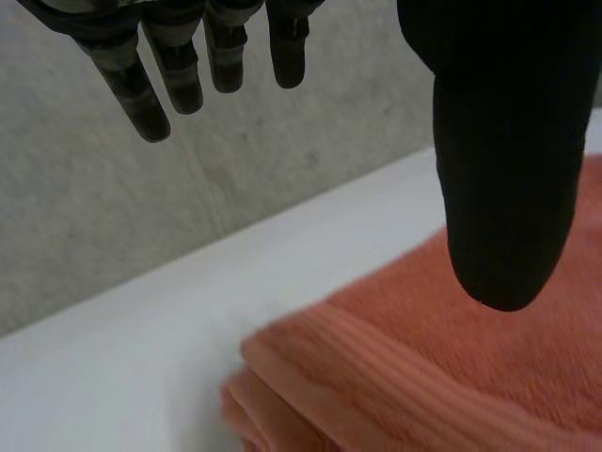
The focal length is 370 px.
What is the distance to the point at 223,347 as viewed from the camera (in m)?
0.326

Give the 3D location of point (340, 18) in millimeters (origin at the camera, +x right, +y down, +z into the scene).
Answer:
(72, -398, 693)

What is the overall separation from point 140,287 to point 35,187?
204 millimetres

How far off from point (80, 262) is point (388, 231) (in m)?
0.456

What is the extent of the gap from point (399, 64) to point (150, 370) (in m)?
0.726

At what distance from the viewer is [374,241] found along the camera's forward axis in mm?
431

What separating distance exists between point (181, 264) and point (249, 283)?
20.3 centimetres

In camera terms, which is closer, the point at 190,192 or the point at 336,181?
the point at 190,192

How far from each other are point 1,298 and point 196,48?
47.1cm

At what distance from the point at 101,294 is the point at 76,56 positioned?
34.9 centimetres

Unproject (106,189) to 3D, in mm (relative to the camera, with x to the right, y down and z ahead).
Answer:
(-297, -60, 560)

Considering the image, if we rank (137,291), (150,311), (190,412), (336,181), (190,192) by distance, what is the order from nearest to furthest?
(190,412) < (150,311) < (137,291) < (190,192) < (336,181)

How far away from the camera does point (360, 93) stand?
734 millimetres

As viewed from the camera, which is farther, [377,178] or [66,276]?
[377,178]

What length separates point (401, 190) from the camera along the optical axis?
1.889ft

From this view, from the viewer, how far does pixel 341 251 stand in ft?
1.418

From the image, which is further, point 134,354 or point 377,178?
point 377,178

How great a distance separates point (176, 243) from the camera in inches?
24.21

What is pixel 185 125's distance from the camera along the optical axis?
0.598 meters

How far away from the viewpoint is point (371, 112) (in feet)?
2.459

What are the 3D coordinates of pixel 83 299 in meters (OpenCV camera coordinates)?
(-0.335, 0.109, 0.562)

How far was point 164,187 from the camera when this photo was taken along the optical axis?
1.952ft

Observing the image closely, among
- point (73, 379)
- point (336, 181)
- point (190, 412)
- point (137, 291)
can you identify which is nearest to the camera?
point (190, 412)
